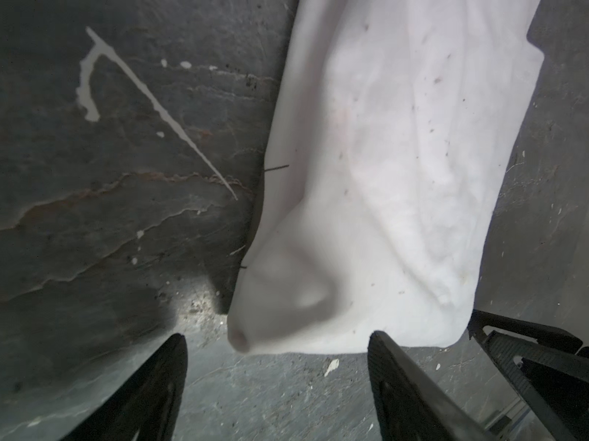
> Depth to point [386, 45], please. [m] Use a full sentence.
In camera coordinates, point [386, 45] has a depth of 0.102 m.
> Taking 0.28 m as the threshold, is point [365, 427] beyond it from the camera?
No.
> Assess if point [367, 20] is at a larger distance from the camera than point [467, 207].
No.
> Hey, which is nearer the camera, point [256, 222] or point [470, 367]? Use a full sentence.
Looking at point [256, 222] and point [470, 367], the camera sits closer to point [256, 222].
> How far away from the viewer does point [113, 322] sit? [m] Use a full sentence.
Point [113, 322] lies at roughly 0.088 m from the camera.
